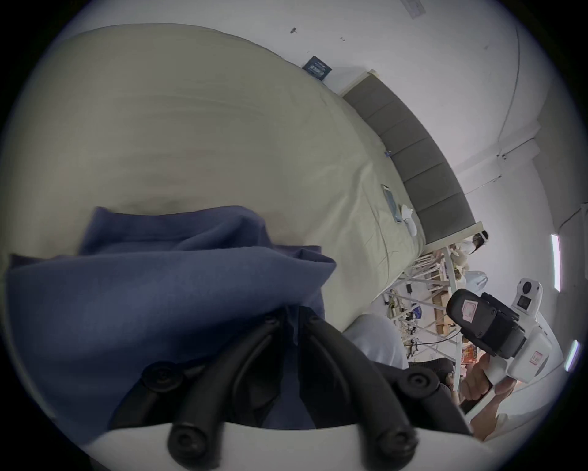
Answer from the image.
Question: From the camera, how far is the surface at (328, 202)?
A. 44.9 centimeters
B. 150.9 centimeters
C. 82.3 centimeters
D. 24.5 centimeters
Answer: D

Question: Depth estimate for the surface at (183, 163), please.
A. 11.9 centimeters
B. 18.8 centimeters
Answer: A

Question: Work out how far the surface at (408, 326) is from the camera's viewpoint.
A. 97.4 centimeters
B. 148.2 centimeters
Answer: B

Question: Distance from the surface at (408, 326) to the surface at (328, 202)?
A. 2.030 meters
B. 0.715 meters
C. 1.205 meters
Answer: A

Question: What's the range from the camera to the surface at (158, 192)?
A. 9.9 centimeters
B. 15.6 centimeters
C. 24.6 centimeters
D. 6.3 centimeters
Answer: A

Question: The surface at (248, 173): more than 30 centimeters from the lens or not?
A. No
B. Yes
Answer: A

